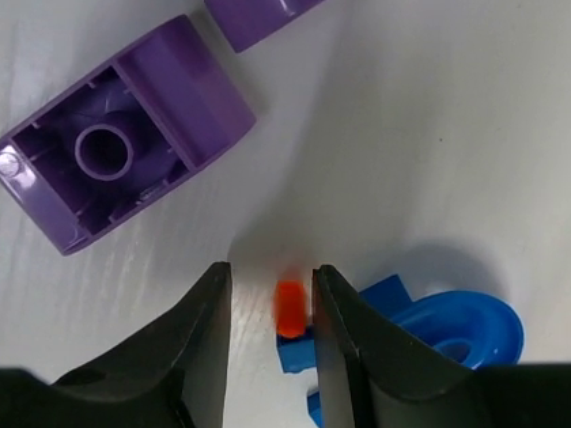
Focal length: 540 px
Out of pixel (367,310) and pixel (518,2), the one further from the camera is pixel (518,2).
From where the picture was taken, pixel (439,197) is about 5.9 in away.
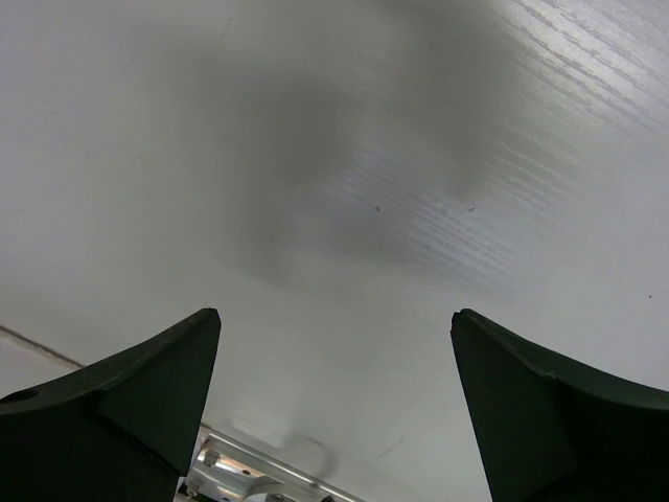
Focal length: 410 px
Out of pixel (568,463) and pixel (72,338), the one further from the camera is pixel (72,338).
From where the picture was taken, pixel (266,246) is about 8.3 in away.
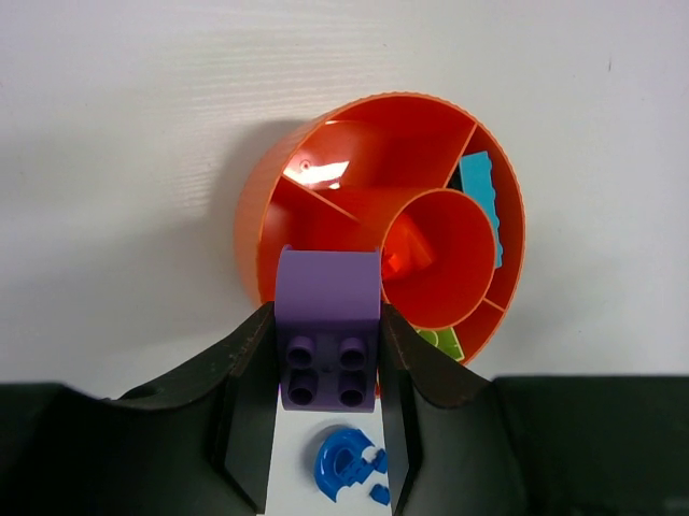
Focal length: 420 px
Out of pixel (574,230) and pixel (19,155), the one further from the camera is pixel (574,230).
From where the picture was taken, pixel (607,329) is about 16.8 in away.
